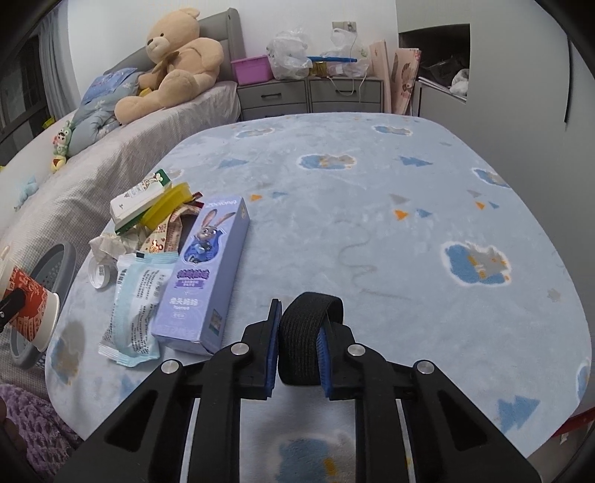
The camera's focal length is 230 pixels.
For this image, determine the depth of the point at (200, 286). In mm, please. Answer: 153 mm.
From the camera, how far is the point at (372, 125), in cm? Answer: 42.7 cm.
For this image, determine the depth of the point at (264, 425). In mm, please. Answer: 113 mm.
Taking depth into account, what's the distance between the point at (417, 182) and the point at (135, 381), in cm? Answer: 38.2 cm.
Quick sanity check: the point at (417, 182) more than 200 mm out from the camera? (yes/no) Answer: Yes.
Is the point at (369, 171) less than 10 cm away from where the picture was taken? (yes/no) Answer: No.
